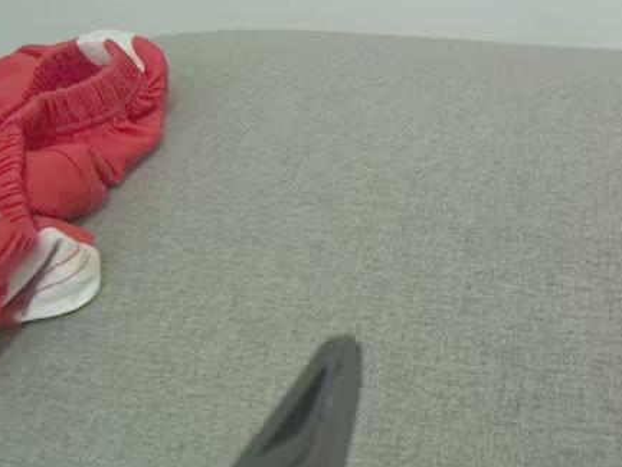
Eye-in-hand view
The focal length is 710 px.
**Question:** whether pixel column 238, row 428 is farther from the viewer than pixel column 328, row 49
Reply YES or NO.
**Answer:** NO

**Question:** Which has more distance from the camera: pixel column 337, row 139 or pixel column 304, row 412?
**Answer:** Pixel column 337, row 139

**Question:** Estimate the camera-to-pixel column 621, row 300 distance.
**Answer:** About 21.1 centimetres

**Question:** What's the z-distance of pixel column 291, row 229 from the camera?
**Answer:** About 27.2 centimetres

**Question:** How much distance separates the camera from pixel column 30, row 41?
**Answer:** About 76.2 centimetres

